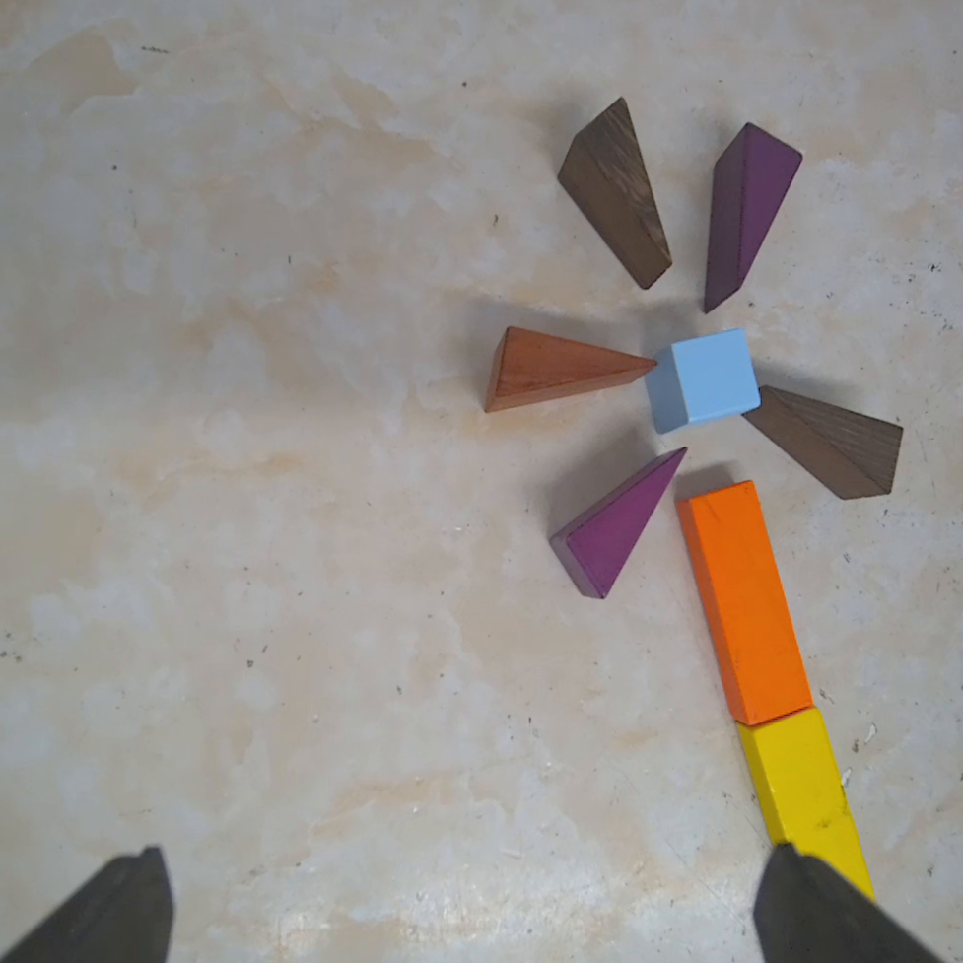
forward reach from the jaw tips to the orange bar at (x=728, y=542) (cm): 17
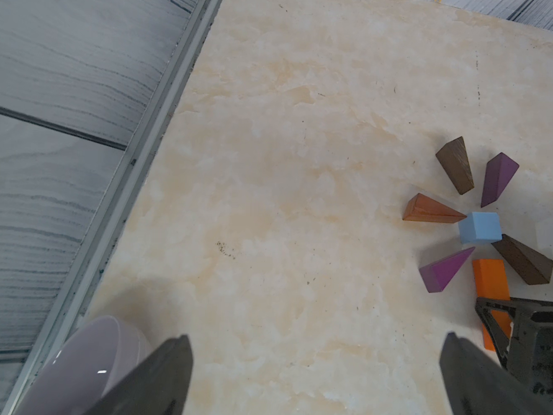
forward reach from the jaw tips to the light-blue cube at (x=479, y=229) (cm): 20
